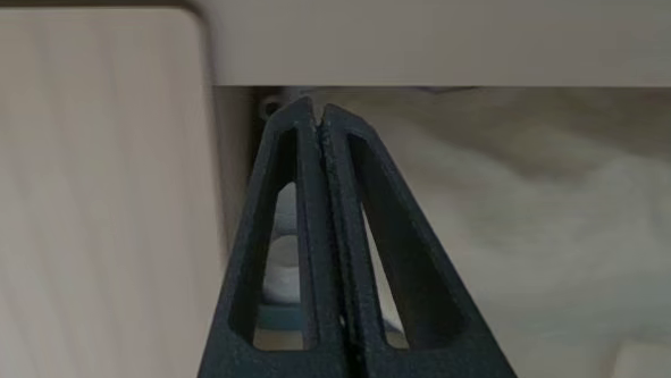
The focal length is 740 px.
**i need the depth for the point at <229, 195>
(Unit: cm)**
around 58.8 cm

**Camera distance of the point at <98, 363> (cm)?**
around 71.6 cm

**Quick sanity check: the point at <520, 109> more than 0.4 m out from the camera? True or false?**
true

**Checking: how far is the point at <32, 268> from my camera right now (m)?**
around 0.627 m

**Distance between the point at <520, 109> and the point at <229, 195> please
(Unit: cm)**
around 36.6 cm

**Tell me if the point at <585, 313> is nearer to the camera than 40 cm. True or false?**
false

